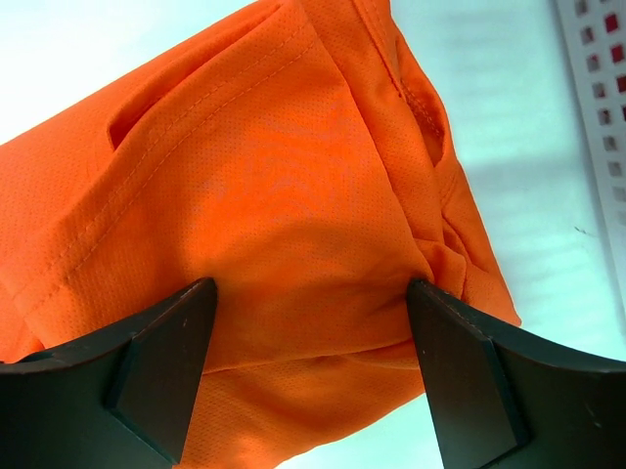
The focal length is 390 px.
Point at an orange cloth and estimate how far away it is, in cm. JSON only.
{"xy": [272, 158], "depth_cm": 13.6}
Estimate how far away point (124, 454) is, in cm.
7.9
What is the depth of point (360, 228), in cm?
13.3
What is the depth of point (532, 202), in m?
0.172
